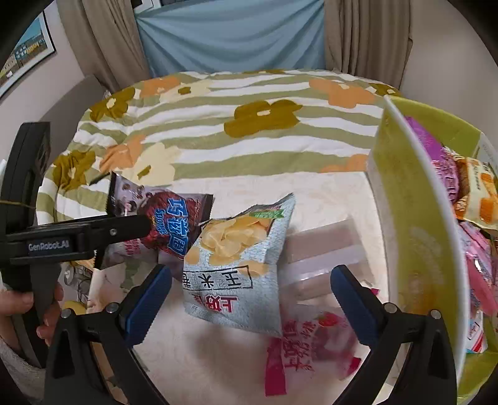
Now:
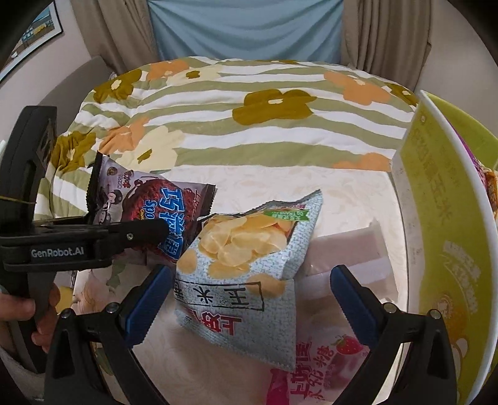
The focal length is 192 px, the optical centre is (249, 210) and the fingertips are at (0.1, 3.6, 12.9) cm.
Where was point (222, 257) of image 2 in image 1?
[219, 250]
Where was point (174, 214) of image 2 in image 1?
[179, 219]
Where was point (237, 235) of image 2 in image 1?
[229, 233]
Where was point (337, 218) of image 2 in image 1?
[317, 216]
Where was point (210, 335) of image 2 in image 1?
[213, 315]
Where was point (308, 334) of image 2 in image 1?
[294, 312]
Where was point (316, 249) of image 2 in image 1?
[296, 241]
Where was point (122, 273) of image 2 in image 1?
[136, 274]
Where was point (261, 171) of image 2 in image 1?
[251, 181]
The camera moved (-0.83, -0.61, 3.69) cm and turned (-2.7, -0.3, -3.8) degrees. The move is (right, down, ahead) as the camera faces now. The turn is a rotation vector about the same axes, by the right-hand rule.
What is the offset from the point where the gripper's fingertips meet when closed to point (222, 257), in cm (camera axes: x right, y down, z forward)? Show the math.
Same point in image 1: (219, 250)
Lens distortion: small
Without the rotation = (219, 250) rotated by (2.7, 0.3, 3.8) degrees = (218, 239)
Parallax in y = 239 - 257 = -18 px
Pixels from centre = 239 - 210 = 29 px
Depth = (focal length × move down - pixels from centre × move ahead) / parallax = (192 × (-0.61) - 29 × 3.69) / (-18) = (-117.12 - 107.01) / (-18) = -224.13 / (-18) = 12.5 cm
Right of the camera = (x - centre x) × depth / focal length = (222 - 249) × 12.5 / 192 = -1.8 cm
Down from the camera = (y - centre y) × depth / focal length = (257 - 210) × 12.5 / 192 = 3.1 cm
Offset = (right, down, depth) - fingertips = (-1.8, 3.1, 12.5) - (0.1, 3.6, 12.9) = (-1.9, -0.5, -0.4) cm
Between the fingers? yes
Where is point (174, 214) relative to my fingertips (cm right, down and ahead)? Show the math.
Same point in image 1: (179, 219)
Lens distortion: small
Without the rotation = (179, 219) rotated by (2.7, 0.3, 3.8) degrees = (180, 205)
Parallax in y = 205 - 214 = -9 px, too small to triangulate
Estimated depth ≈ 15.0 cm
Right of the camera ≈ -6.3 cm
Down from the camera ≈ 0.3 cm
Offset = (right, down, depth) - fingertips = (-6.3, 0.3, 15.0) - (0.1, 3.6, 12.9) = (-6.4, -3.3, 2.1) cm
Between the fingers? no
